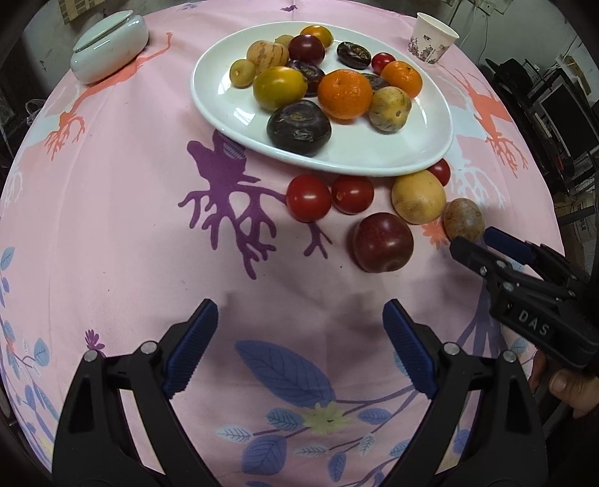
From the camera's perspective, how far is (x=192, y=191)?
0.500ft

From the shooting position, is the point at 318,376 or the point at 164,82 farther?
the point at 164,82

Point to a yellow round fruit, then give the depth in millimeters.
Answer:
[419,197], 147 millimeters

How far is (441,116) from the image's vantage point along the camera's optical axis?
179 millimetres

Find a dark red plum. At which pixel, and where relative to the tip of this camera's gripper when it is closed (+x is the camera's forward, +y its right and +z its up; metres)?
(383,242), offset (0.000, 0.050, 0.032)

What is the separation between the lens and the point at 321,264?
0.15 metres

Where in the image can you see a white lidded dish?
(111, 45)

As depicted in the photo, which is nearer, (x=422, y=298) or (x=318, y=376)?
(x=318, y=376)

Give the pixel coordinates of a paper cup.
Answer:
[432,39]

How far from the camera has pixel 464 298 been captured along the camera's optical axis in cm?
15.8

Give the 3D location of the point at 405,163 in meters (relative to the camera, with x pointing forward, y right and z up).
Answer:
(0.155, 0.080, 0.056)

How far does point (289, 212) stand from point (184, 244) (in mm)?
76

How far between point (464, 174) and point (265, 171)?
0.670ft

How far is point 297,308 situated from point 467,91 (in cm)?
41.3

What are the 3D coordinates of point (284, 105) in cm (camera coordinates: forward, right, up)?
(15.1, -1.1, 9.9)

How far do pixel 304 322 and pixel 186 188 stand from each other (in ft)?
0.41

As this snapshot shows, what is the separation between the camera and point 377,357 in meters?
0.14

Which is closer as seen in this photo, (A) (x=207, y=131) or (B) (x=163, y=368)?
(B) (x=163, y=368)

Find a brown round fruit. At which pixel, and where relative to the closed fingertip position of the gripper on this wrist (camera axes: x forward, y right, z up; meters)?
(463, 219), offset (0.020, 0.132, 0.050)

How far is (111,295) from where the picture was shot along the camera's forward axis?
12.4 cm

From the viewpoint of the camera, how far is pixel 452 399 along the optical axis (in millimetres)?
43

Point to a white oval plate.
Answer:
[393, 149]

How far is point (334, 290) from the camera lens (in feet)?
0.48
